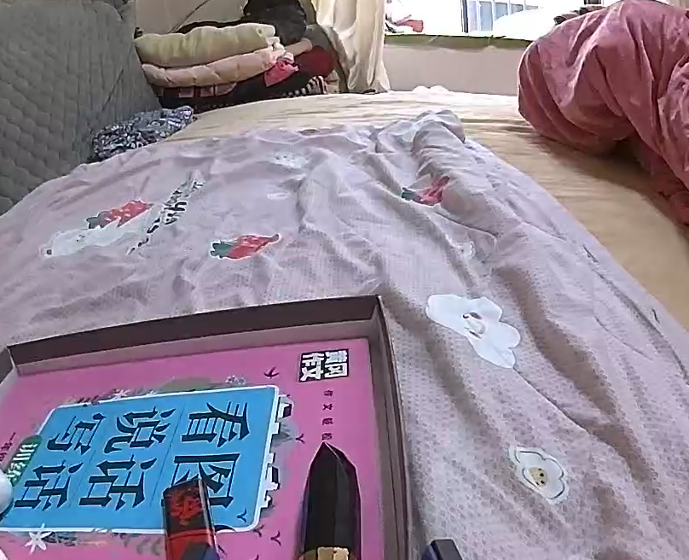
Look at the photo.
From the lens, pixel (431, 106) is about 1386 mm away.
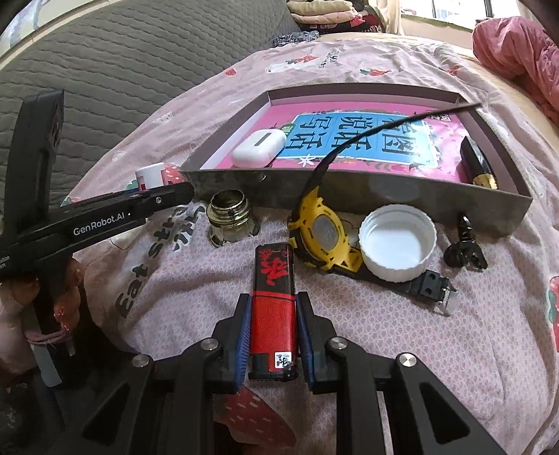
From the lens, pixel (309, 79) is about 405 mm away.
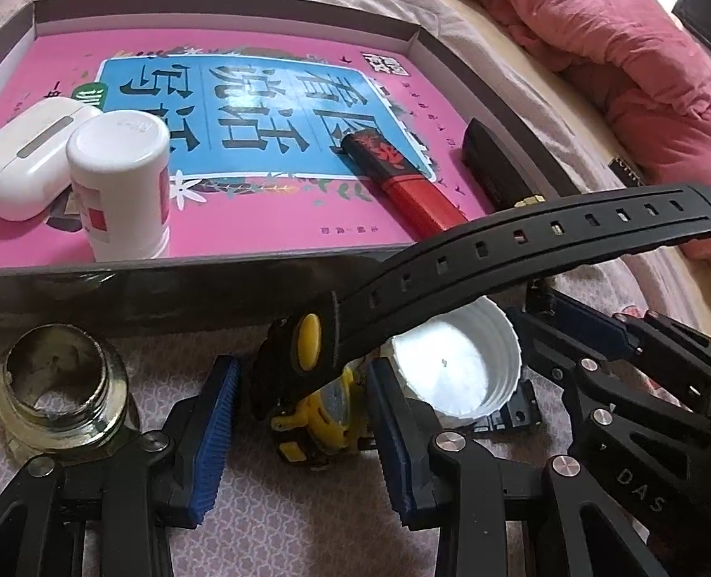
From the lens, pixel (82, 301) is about 81 mm away.
